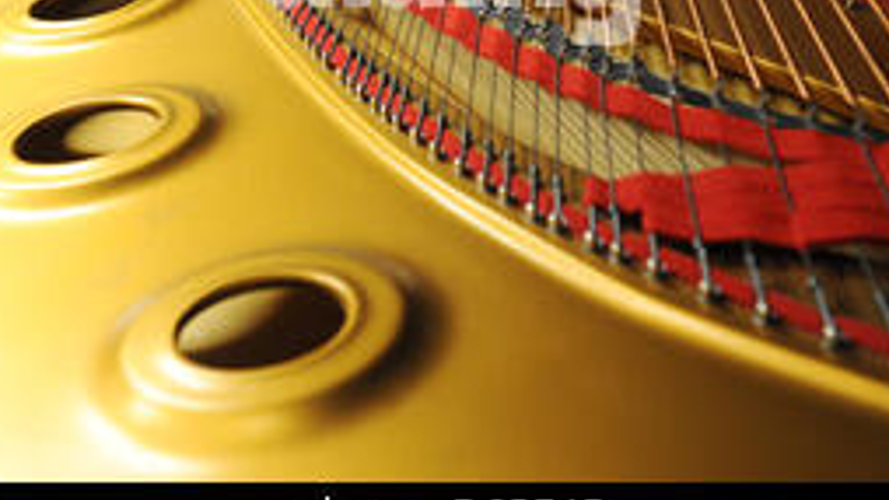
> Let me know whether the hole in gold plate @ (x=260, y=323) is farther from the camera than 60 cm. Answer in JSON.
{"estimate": true}
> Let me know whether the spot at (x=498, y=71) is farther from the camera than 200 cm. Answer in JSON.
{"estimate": false}
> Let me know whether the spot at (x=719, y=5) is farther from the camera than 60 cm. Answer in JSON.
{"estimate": true}
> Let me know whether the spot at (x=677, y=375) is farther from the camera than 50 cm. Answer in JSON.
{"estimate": true}
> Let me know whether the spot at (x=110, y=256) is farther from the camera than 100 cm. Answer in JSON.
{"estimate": false}
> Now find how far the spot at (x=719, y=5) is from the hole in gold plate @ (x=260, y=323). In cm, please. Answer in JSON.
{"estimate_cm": 36}
